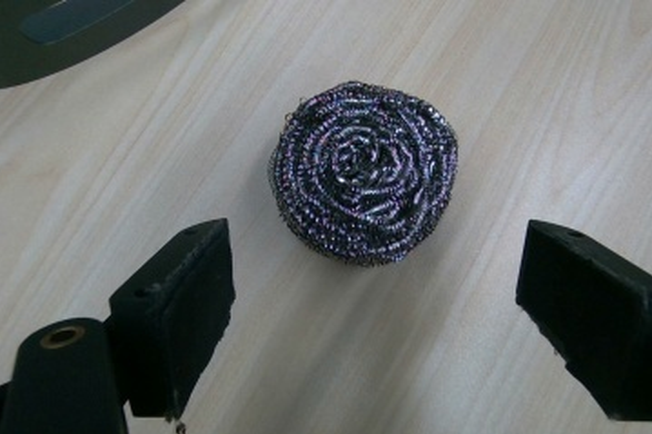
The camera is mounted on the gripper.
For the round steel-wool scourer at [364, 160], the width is 5.4 cm.
